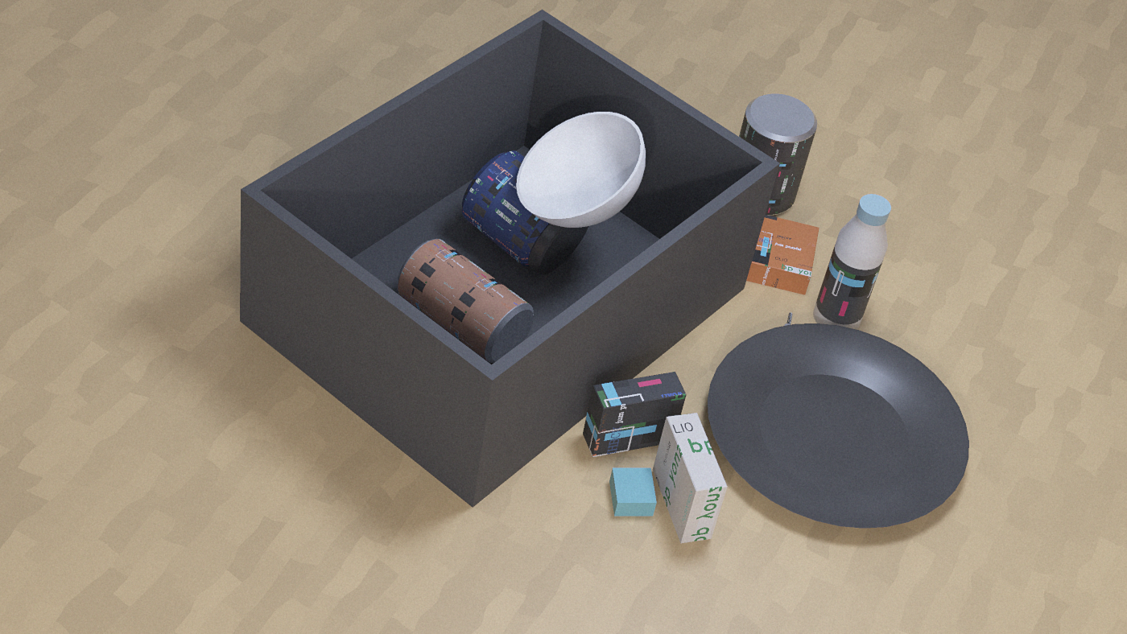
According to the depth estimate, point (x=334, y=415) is 1.7 m from the camera.
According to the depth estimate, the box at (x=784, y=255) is 1.9 m from the camera.
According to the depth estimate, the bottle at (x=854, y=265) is 1.8 m from the camera.
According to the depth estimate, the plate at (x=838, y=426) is 1.8 m from the camera.
